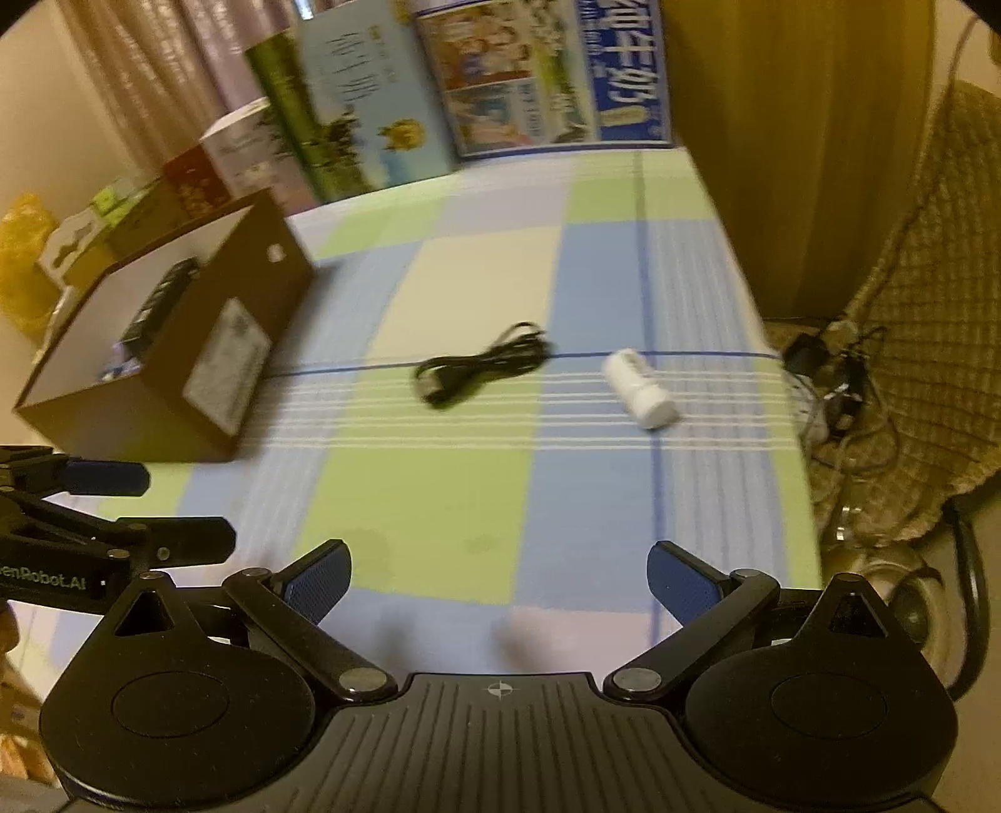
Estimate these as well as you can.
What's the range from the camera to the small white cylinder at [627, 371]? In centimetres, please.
Estimated at 27.8 cm.

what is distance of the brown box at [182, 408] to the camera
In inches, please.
It's roughly 11.5 in from the lens.

